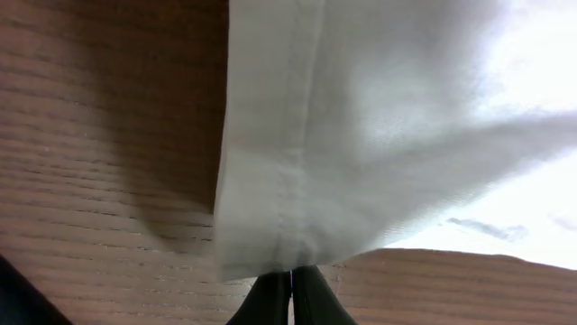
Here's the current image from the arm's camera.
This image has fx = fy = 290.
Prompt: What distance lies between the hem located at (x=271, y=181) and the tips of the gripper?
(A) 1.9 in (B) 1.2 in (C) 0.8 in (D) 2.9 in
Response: (B) 1.2 in

